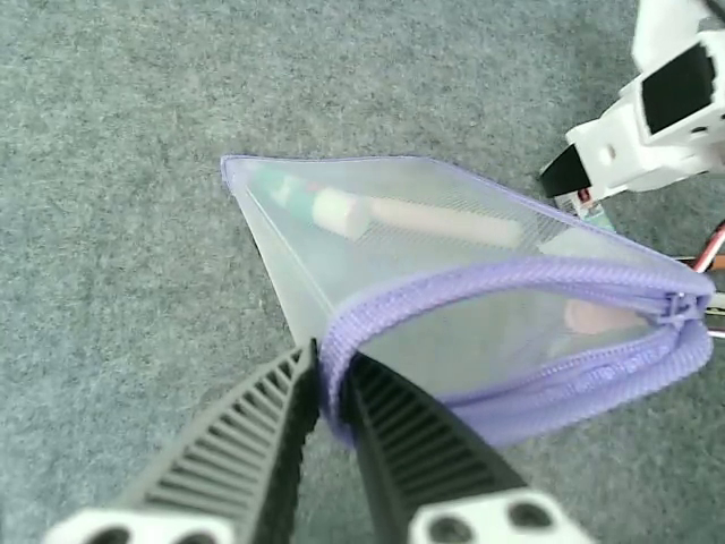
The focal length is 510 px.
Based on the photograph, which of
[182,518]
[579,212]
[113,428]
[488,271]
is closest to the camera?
[182,518]

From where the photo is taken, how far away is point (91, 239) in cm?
27.6

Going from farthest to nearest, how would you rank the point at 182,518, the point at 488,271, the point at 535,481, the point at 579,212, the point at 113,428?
the point at 579,212 → the point at 535,481 → the point at 113,428 → the point at 488,271 → the point at 182,518

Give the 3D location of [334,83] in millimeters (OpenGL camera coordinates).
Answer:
(-16, 120, -327)

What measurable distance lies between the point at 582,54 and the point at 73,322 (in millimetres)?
374

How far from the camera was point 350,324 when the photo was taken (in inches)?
4.71

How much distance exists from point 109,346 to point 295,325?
96 mm

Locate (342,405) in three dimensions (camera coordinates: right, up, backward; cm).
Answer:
(-0.4, -3.2, -12.2)

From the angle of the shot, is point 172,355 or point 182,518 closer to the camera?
point 182,518

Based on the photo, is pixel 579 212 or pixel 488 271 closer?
pixel 488 271

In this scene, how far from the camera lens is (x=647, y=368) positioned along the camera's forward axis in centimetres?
16.5

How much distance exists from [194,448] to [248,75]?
0.28m

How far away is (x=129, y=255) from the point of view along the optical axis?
278 millimetres

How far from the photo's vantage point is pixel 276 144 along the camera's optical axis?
309 mm

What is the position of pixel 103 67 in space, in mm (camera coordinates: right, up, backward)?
(-150, 119, -299)

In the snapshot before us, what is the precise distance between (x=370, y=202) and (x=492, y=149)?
94 mm

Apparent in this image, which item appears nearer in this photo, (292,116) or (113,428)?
(113,428)

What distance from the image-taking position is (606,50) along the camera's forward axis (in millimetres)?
376

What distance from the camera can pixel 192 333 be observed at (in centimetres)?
27.5

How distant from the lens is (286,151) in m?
0.31

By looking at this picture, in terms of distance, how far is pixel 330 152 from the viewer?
1.034 feet

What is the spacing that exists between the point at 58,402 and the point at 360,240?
0.576 feet

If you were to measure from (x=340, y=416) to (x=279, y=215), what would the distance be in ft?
0.58
